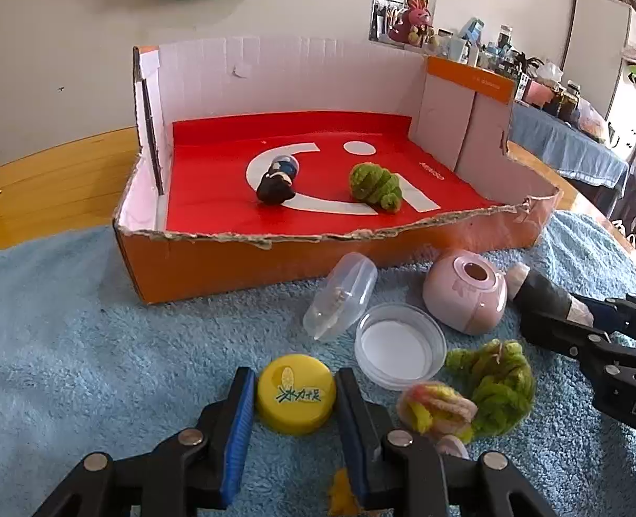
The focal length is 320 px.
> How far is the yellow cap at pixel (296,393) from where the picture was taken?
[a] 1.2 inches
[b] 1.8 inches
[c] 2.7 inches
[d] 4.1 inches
[d] 4.1 inches
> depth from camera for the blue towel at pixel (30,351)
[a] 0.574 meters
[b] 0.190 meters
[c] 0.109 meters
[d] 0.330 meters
[c] 0.109 meters
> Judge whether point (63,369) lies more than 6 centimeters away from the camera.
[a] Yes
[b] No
[a] Yes
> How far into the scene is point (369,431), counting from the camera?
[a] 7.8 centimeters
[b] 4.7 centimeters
[a] 7.8 centimeters
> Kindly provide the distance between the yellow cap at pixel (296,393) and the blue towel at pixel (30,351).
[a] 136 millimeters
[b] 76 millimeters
[a] 136 millimeters
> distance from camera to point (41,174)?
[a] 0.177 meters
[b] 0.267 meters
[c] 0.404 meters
[b] 0.267 meters
